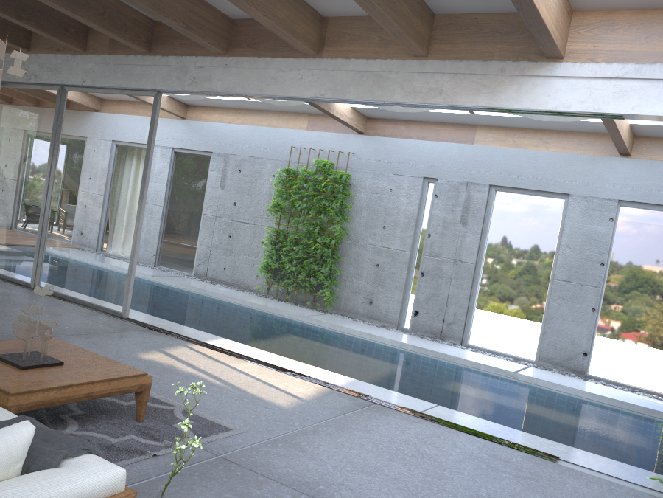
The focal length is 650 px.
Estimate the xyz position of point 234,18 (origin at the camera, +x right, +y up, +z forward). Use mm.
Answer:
(-1026, 2441, 6951)

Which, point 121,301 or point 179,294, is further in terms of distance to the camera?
point 179,294

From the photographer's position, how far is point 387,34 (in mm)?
6003

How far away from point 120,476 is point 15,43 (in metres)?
7.90

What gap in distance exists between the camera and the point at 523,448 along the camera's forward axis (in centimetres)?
532

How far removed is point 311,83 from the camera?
6440 millimetres

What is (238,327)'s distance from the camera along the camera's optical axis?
8808 mm

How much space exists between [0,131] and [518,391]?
26.0 ft

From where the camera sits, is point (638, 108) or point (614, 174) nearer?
point (638, 108)

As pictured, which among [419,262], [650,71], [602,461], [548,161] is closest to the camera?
[650,71]

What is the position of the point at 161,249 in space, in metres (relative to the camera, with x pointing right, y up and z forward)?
(-3.50, 0.00, 13.48)

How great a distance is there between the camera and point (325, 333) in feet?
31.1

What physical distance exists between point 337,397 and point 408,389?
129cm

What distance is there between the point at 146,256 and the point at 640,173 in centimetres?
940

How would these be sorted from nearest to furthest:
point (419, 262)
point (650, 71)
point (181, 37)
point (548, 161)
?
point (650, 71) → point (181, 37) → point (548, 161) → point (419, 262)

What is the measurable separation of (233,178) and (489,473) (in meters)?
8.91

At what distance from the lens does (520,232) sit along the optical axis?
9633 millimetres

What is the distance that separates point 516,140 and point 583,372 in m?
3.49

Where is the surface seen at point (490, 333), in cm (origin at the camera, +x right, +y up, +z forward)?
(239, -127, 979)

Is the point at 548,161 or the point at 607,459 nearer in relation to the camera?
the point at 607,459

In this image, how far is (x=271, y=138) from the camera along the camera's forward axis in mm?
12038

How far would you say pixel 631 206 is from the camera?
883 centimetres

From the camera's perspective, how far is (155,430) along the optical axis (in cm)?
434
